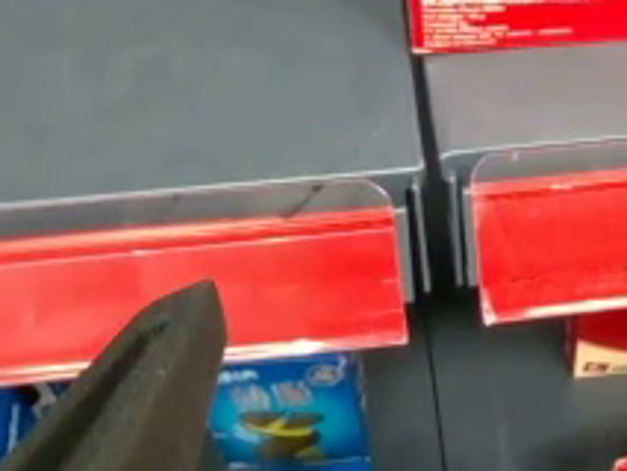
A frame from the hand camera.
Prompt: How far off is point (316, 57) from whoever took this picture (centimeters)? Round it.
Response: 29

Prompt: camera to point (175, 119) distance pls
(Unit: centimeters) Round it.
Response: 28

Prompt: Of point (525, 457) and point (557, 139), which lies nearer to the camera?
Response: point (557, 139)

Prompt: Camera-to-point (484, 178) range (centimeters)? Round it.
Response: 25

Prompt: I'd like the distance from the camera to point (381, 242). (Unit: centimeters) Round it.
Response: 25

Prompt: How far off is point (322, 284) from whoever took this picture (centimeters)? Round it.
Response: 26

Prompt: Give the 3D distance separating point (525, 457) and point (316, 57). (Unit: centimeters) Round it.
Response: 42

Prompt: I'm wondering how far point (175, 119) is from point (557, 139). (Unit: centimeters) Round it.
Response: 10

